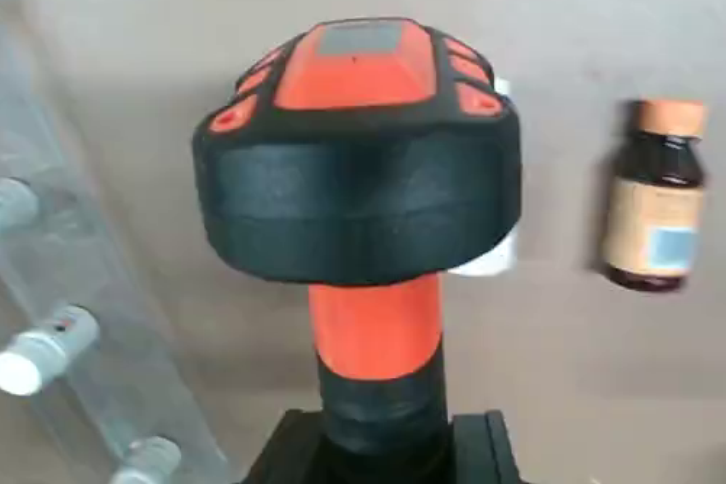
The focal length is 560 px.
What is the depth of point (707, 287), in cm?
34.1
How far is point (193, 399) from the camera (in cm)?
37.7
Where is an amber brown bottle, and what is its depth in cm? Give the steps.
Pixel: (658, 192)
Edges: (643, 291), (670, 100)
Size in the image = sqrt((670 - 643)^2 + (291 - 100)^2) = 193 px
Real size ≈ 9.8 cm
Depth = focal length * real size / size in the image = 560 * 9.8 / 193 = 28.4 cm
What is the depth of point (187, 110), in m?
0.309
